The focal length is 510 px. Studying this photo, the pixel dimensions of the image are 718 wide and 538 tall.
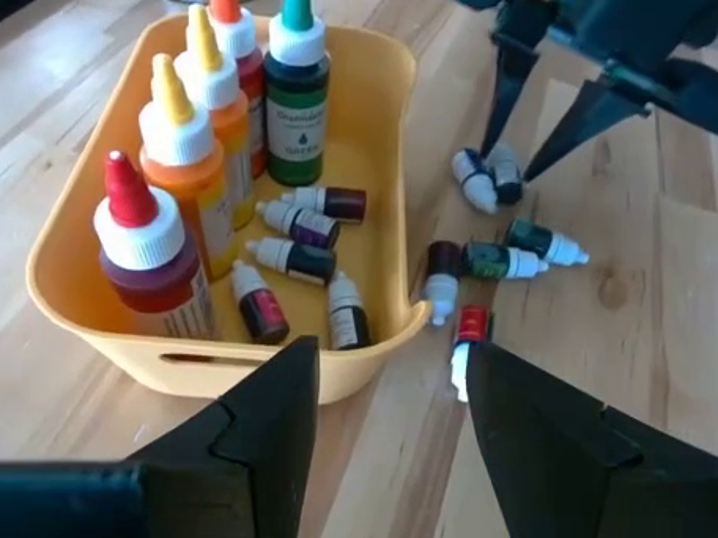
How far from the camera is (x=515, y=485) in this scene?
8.3cm

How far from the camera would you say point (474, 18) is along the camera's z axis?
1.559ft

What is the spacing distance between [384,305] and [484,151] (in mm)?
140

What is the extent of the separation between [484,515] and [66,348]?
0.686ft

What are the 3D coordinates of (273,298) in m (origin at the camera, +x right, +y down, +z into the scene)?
(-0.043, 0.015, 0.255)

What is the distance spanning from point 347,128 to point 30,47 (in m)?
0.253

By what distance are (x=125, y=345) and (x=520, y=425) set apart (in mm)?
134

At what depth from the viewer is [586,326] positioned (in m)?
0.285

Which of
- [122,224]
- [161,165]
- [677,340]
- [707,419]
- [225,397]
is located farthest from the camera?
[677,340]

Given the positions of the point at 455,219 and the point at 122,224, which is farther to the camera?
the point at 455,219

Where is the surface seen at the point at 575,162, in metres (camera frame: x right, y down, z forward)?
(0.156, -0.076, 0.368)

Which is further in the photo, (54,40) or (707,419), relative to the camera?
(54,40)

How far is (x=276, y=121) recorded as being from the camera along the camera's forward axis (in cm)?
28.1

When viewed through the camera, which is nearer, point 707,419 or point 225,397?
point 225,397

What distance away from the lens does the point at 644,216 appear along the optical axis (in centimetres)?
34.3

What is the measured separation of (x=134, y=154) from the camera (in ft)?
0.764

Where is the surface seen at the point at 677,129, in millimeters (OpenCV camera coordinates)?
(254, -111, 405)

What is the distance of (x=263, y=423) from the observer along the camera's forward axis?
6.7 cm

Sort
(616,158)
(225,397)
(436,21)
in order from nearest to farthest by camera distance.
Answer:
(225,397) → (616,158) → (436,21)

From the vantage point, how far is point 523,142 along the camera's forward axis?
37.5 centimetres

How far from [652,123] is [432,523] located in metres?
0.359

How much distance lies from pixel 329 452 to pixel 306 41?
0.194 metres

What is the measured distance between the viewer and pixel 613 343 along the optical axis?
0.280 meters
